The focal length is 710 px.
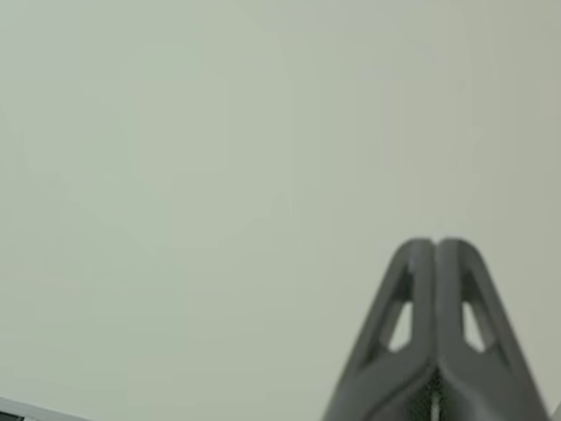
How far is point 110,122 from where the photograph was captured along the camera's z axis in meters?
0.78

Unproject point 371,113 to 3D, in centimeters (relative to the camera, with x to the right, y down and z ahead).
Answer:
(9.4, -10.1, 73.4)

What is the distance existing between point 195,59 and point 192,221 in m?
0.19

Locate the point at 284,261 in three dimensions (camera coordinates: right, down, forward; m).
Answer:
(0.005, 0.059, 0.841)

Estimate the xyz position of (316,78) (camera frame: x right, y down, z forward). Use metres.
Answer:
(0.037, -0.135, 0.725)

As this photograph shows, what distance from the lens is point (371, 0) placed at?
67.9 cm

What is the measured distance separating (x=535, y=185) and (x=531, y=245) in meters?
0.08

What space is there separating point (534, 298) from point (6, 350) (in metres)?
0.66

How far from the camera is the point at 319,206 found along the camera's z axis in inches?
31.46

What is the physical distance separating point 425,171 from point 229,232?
234 mm

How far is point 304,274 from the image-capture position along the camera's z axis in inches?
33.28

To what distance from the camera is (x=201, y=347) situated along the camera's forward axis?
3.023ft

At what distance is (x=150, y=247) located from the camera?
85.4 cm

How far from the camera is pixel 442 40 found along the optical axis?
68.6 centimetres

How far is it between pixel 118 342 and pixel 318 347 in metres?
0.25

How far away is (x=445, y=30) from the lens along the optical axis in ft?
2.24

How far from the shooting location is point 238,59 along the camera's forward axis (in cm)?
72.9
